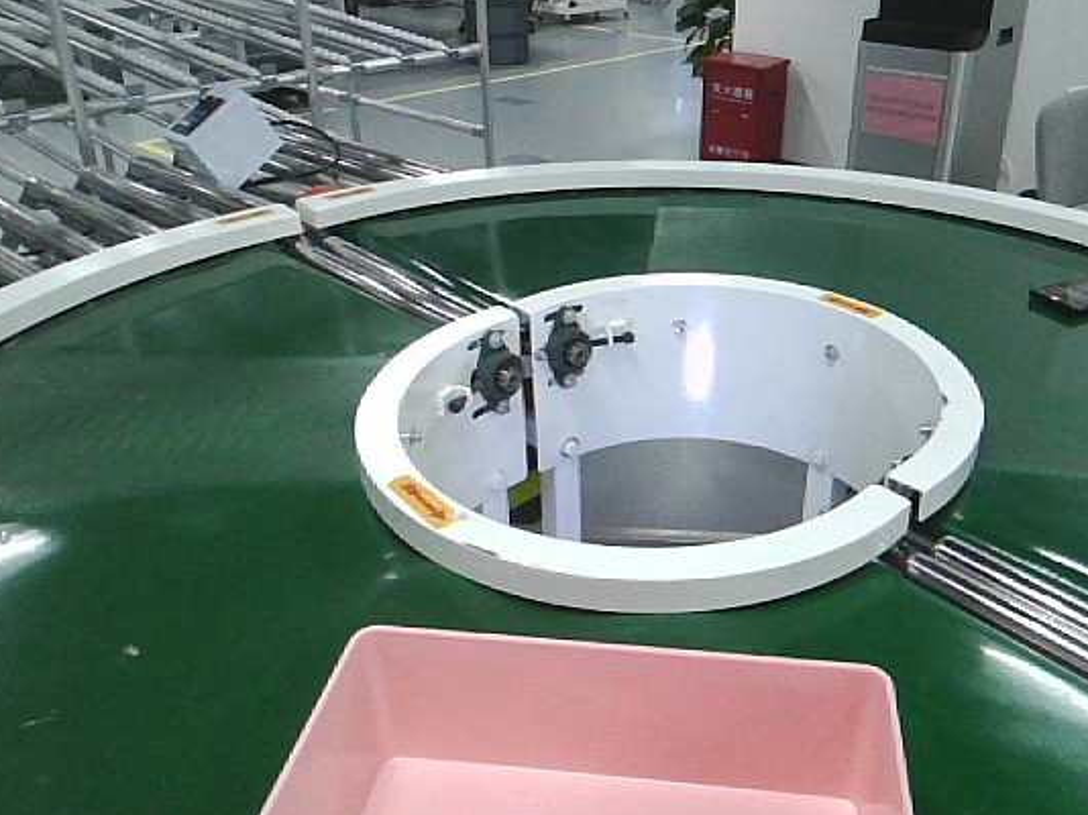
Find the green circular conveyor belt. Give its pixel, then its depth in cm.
(186, 542), 86.9 cm
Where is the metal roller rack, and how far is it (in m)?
(300, 29), 2.395 m
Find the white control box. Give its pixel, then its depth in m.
(227, 137), 1.906 m
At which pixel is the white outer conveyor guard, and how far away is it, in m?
(13, 304), 1.218 m
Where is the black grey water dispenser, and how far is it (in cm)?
(934, 96), 331.2 cm
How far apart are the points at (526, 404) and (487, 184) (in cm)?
59.6
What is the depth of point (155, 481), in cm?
94.7
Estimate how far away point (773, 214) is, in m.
1.754
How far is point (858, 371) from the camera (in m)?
1.200
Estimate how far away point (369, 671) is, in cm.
61.6
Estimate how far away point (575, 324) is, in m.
1.242
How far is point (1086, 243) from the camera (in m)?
1.497
